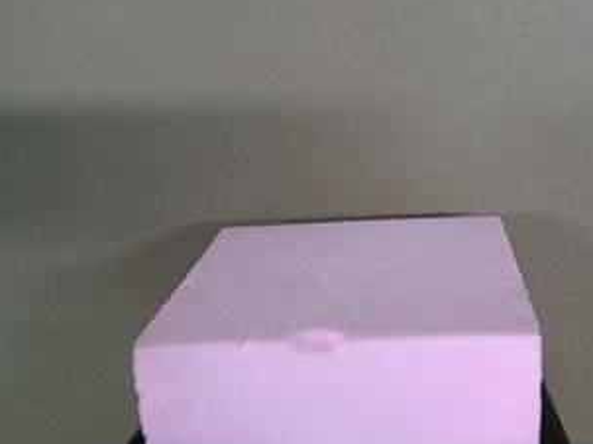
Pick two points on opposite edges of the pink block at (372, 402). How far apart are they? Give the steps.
Actual span ≈ 6.0 cm
Edge pixels: (140, 402), (539, 402)
Span in the image = 539 − 140 = 399 px
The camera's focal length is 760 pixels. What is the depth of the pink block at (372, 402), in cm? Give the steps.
Distance = focal length × actual span / span in the image = 760 × 6.0 / 399 = 11.4 cm
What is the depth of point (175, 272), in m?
0.185
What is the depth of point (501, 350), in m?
0.110
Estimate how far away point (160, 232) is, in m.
0.184
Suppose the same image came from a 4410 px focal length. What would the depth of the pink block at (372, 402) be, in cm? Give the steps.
Distance = focal length × actual span / span in the image = 4410 × 6.0 / 399 = 66.3 cm
